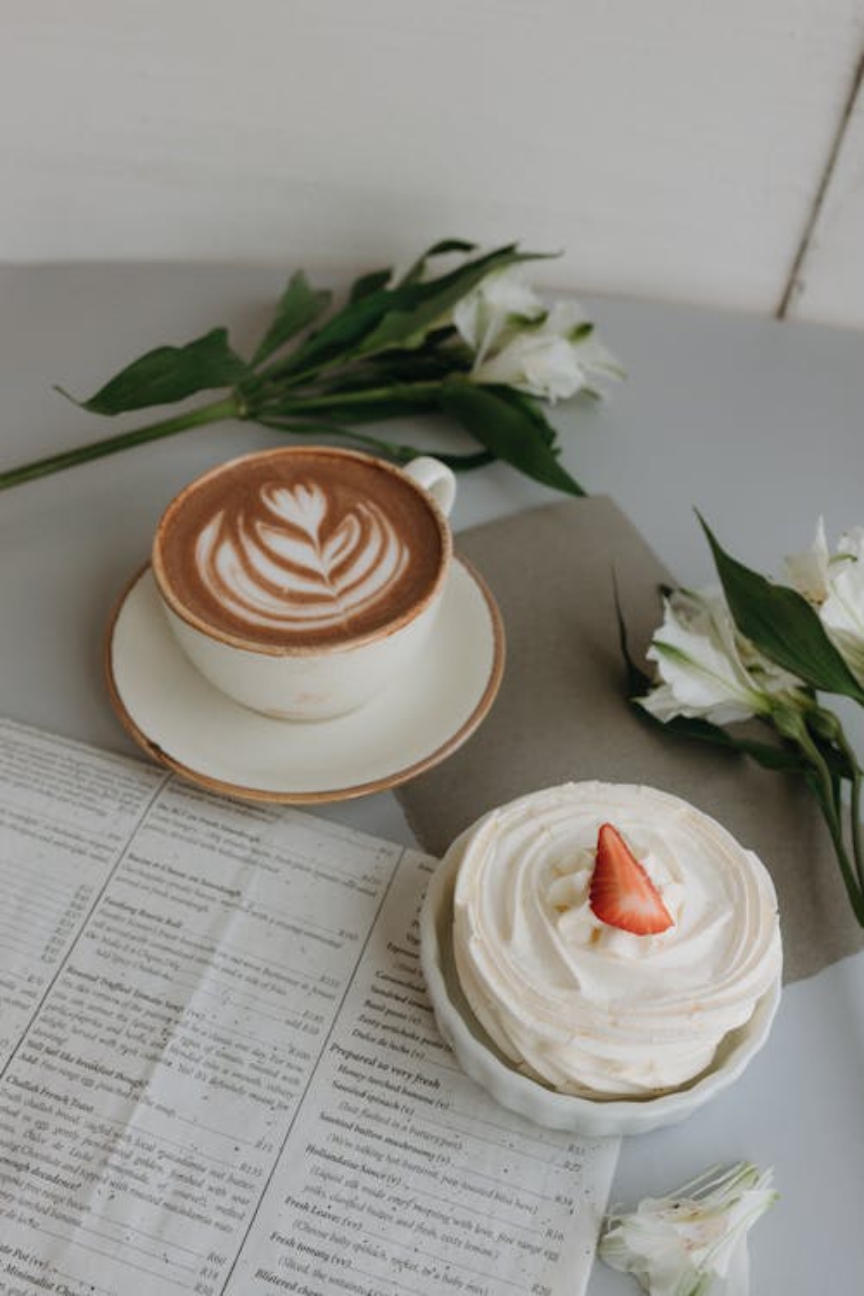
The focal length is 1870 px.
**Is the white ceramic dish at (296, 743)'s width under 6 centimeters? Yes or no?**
no

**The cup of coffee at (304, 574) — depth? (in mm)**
681 millimeters

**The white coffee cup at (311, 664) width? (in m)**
0.107 meters

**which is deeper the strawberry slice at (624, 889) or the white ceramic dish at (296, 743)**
the white ceramic dish

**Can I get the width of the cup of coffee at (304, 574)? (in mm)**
107 millimeters

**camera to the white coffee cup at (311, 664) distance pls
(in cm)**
64.5 centimeters

